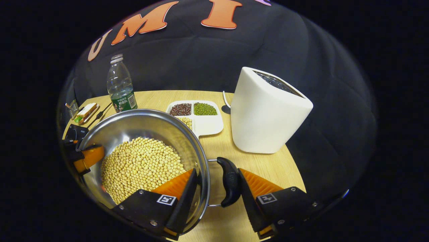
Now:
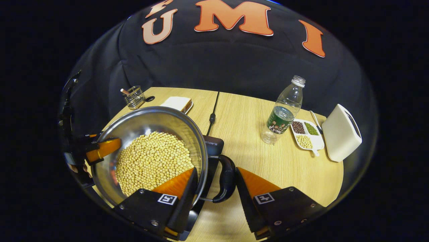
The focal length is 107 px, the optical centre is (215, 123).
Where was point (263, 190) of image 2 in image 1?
on the gripper
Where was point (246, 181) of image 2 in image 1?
on the gripper
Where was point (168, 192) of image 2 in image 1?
on the gripper
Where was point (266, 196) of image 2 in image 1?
on the gripper
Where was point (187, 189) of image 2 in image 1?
on the gripper
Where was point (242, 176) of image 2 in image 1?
on the gripper
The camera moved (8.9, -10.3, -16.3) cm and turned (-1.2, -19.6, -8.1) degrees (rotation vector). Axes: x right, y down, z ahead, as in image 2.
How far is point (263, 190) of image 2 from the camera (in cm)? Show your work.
In image 1: it moves with the camera, so can't triangulate
Estimated depth ≈ 7.7 cm
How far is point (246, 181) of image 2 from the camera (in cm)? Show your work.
In image 1: it moves with the camera, so can't triangulate
Estimated depth ≈ 10.0 cm
